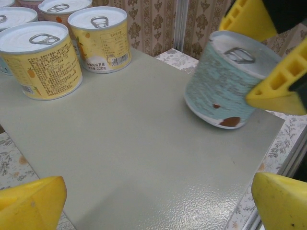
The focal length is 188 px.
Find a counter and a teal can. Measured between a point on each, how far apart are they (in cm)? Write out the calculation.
Counter: pixel (134, 143), depth ≈ 17.9 cm
Teal can: pixel (219, 91), depth ≈ 15.6 cm
Difference across the image ≈ 8.8 cm
Depth difference = 17.9 - 15.6 = 2.3 cm
Straight-line distance = sqrt(difference across the image^2 + depth difference^2) = sqrt(8.8^2 + 2.3^2) = 9.1 cm
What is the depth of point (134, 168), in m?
0.16
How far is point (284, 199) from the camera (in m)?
0.07
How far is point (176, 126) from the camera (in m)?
0.19
